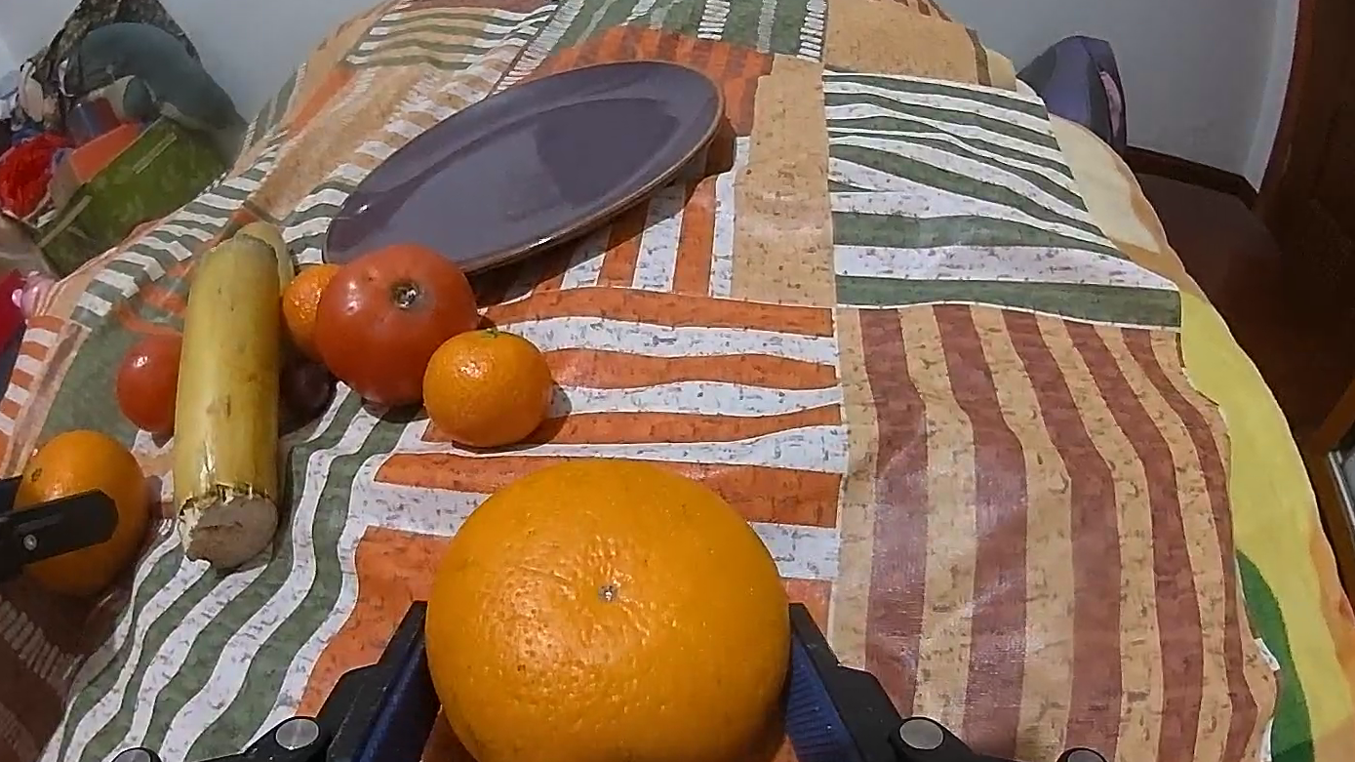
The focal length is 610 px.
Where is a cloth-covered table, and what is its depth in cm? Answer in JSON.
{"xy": [1013, 408], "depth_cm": 12.8}
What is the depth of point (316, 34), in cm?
107.0
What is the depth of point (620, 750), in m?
0.079
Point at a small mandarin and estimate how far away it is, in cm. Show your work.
Position in the image: (488, 388)
Opposite edges: (422, 388), (553, 388)
Apparent size = 553 − 422 = 131 px
Actual size ≈ 3.4 cm
Distance from the camera = focal length × actual size ÷ apparent size = 610 × 3.4 ÷ 131 = 15.8 cm
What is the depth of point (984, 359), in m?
0.143
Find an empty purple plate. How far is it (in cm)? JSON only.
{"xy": [525, 164], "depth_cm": 26.1}
